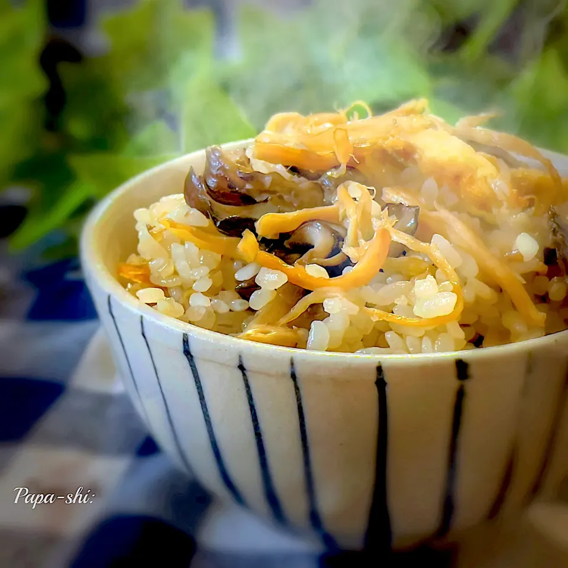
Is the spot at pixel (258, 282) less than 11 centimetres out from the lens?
No.
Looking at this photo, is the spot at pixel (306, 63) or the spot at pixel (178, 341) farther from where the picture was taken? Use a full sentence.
As for the spot at pixel (306, 63) and the spot at pixel (178, 341), the farther away is the spot at pixel (306, 63).
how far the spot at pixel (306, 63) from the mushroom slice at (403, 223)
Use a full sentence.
Measured in 3D, the distance from the spot at pixel (306, 63) to the mushroom slice at (403, 223) is 10.7 centimetres.
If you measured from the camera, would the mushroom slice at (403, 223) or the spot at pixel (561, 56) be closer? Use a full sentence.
Of the mushroom slice at (403, 223) and the spot at pixel (561, 56), the one in front from the camera's view is the mushroom slice at (403, 223).
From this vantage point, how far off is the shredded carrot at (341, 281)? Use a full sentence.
The shredded carrot at (341, 281) appears at a camera distance of 19.4 centimetres.
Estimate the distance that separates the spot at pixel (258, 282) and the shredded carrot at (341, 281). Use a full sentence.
As the crow flies, the spot at pixel (258, 282) to the shredded carrot at (341, 281) is 1.8 centimetres.
